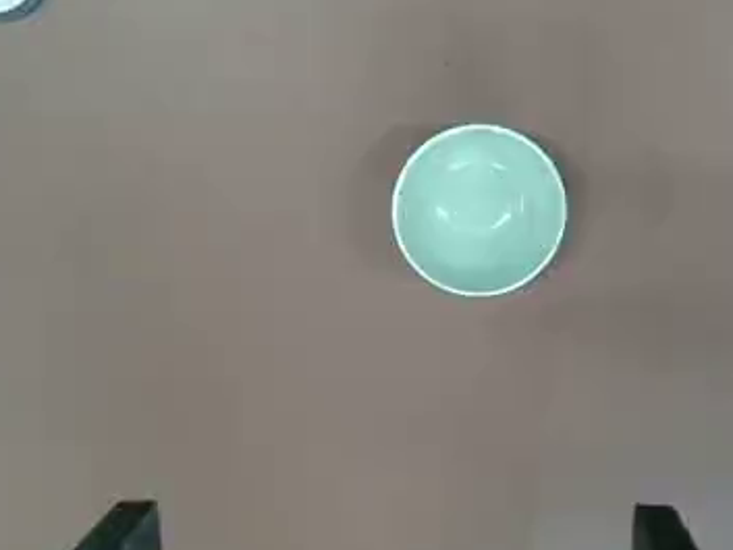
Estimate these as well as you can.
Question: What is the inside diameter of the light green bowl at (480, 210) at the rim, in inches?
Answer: 4.4

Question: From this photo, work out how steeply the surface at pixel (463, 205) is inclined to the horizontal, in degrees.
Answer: 3

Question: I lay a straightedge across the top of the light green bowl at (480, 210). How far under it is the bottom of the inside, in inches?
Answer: 1.4

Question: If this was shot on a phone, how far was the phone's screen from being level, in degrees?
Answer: 15

